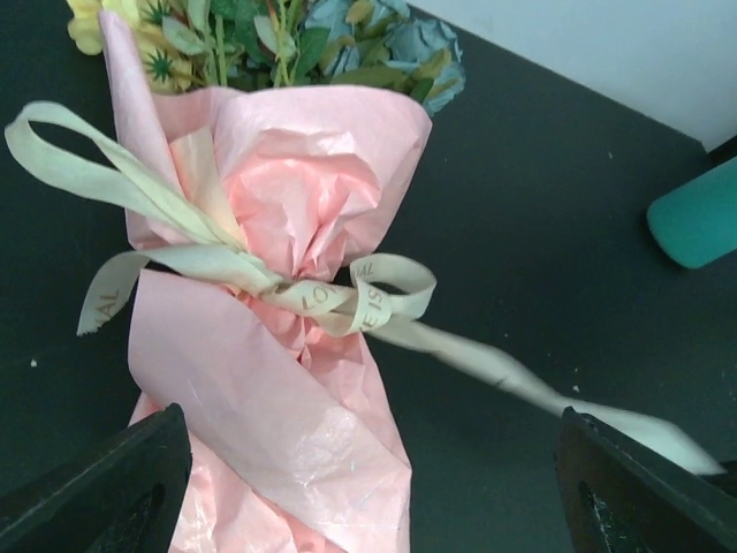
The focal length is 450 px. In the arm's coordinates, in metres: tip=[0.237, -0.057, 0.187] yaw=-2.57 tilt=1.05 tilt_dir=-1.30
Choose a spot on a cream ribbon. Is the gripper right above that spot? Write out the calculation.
Cream ribbon: pixel (219, 259)
Going straight down, the gripper lands at: (252, 485)
Gap right in the picture: about -0.029 m
Gap up in the picture: about 0.102 m
Picture right, in the arm's axes = (cos(yaw), sin(yaw)) = (cos(-2.57), sin(-2.57)) = (-0.841, -0.541)
Picture up, in the arm's axes = (-sin(yaw), cos(yaw)) = (0.541, -0.841)
Move = gap right * picture right + gap up * picture up = -0.029 * (-0.841, -0.541) + 0.102 * (0.541, -0.841) = (0.080, -0.070) m
Target = tip + move = (0.237, -0.057) + (0.080, -0.070) = (0.317, -0.127) m
Distance to move = sqrt(0.080^2 + (-0.070)^2) = 0.106 m
Lined up (within 0.02 m)? 0.106 >= 0.02, so no
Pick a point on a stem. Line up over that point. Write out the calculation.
Stem: pixel (219, 17)
Going straight down, the gripper lands at: (252, 485)
Gap right in the picture: about -0.062 m
Gap up in the picture: about 0.274 m
Picture right, in the arm's axes = (cos(yaw), sin(yaw)) = (cos(-2.57), sin(-2.57)) = (-0.841, -0.541)
Picture up, in the arm's axes = (-sin(yaw), cos(yaw)) = (0.541, -0.841)
Move = gap right * picture right + gap up * picture up = -0.062 * (-0.841, -0.541) + 0.274 * (0.541, -0.841) = (0.200, -0.197) m
Target = tip + move = (0.237, -0.057) + (0.200, -0.197) = (0.437, -0.254) m
Distance to move = sqrt(0.200^2 + (-0.197)^2) = 0.281 m
Lined up to begin with (within 0.02 m)? 0.281 >= 0.02, so no
